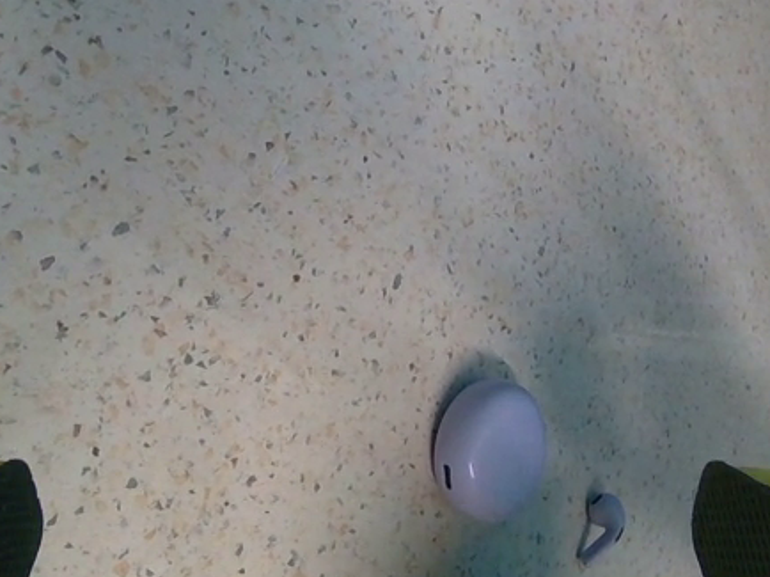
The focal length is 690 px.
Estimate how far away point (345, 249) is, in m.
0.213
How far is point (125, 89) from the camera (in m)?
0.166
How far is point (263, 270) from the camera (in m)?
0.192
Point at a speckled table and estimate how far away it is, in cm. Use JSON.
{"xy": [144, 89], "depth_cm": 16.9}
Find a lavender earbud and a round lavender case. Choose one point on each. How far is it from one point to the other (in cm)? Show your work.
Lavender earbud: pixel (602, 526), depth ≈ 30.5 cm
Round lavender case: pixel (490, 448), depth ≈ 22.9 cm
Gap in the image plane ≈ 8.6 cm
Depth gap = 30.5 - 22.9 = 7.6 cm
Total distance = sqrt(gap in the image plane^2 + depth gap^2) = sqrt(8.6^2 + 7.6^2) = 11.5 cm
